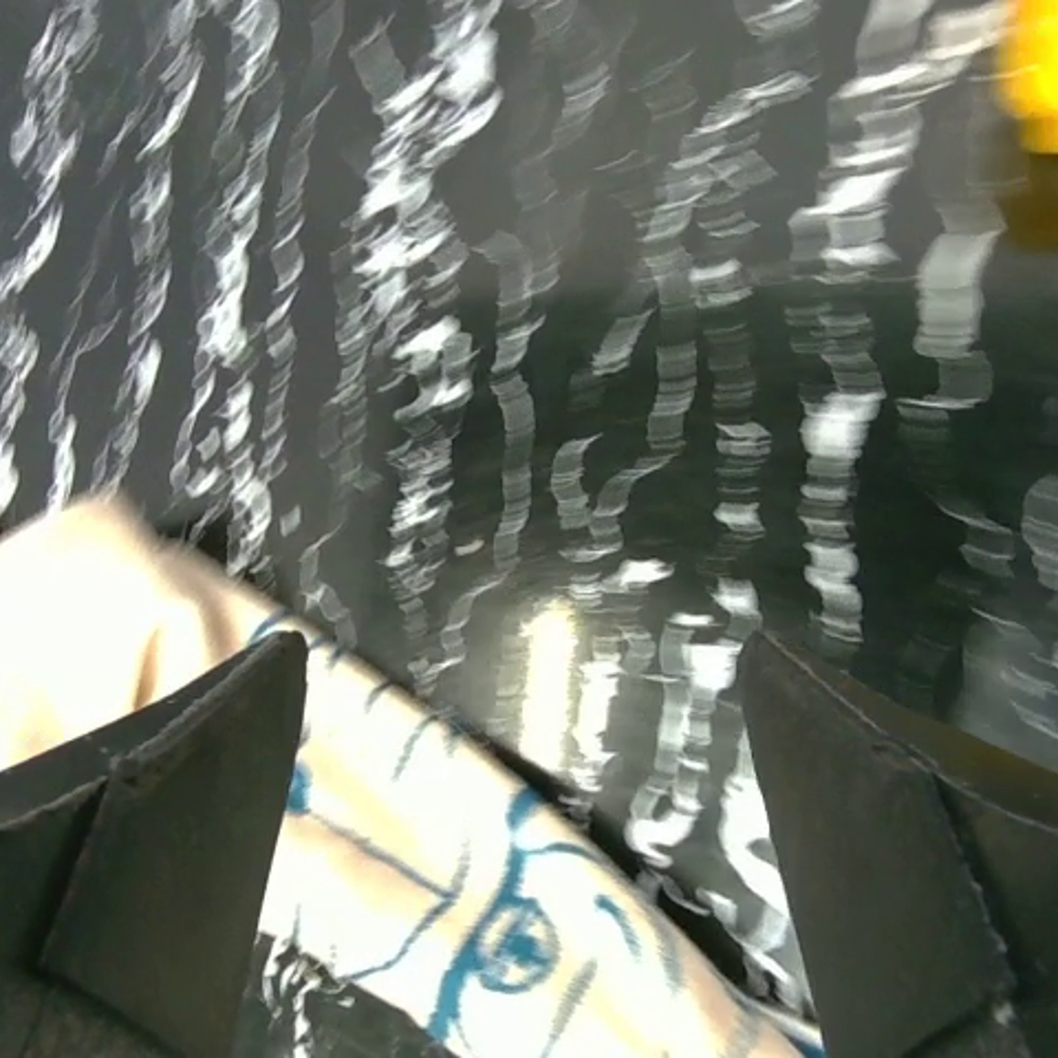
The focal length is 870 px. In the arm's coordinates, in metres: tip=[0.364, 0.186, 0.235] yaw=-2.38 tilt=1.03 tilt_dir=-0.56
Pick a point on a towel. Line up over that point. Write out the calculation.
Towel: pixel (437, 887)
Going straight down, the gripper lands at: (737, 641)
Offset right in the picture ≈ -0.131 m
Offset up in the picture ≈ -0.107 m
Picture right, in the arm's axes = (cos(yaw), sin(yaw)) = (cos(-2.38), sin(-2.38)) = (-0.724, -0.690)
Picture up, in the arm's axes = (-sin(yaw), cos(yaw)) = (0.690, -0.724)
Move = offset right × picture right + offset up × picture up = -0.131 × (-0.724, -0.690) + (-0.107) × (0.690, -0.724) = (0.021, 0.168) m
Goal = tip + move = (0.364, 0.186) + (0.021, 0.168) = (0.385, 0.354) m
Distance to move = √(0.021² + 0.168²) = 0.169 m
Lined up before moving (within 0.02 m)? 0.169 ≥ 0.02, so no
